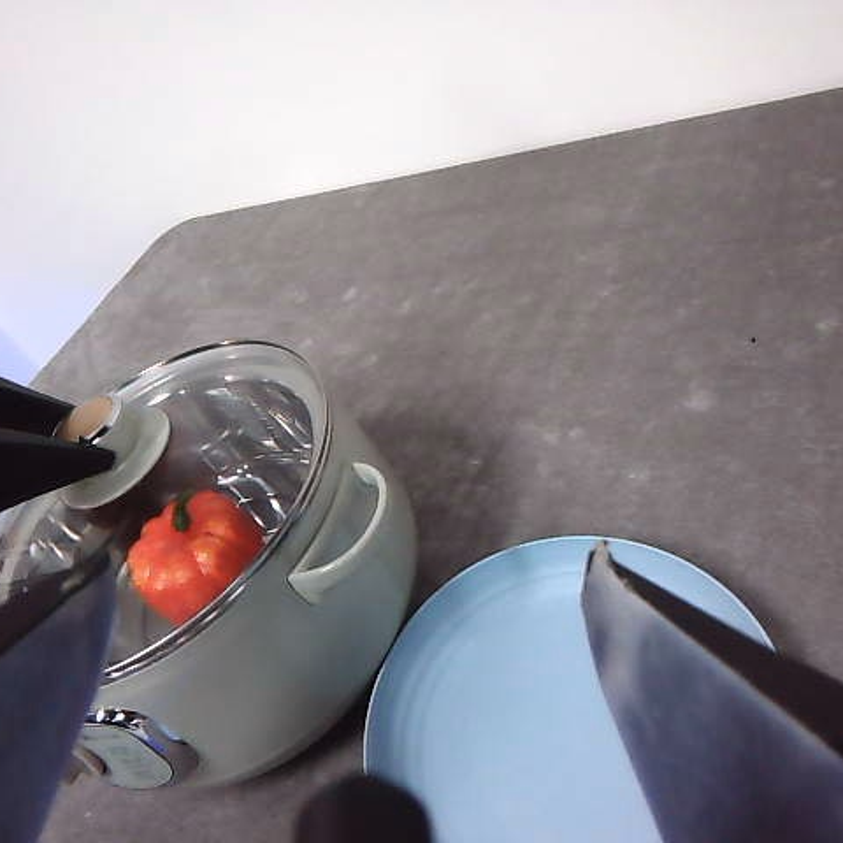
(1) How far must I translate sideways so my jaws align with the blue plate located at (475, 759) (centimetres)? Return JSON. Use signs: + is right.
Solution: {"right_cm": 1.1}
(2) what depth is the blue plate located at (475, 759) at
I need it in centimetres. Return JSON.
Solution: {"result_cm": 6.9}
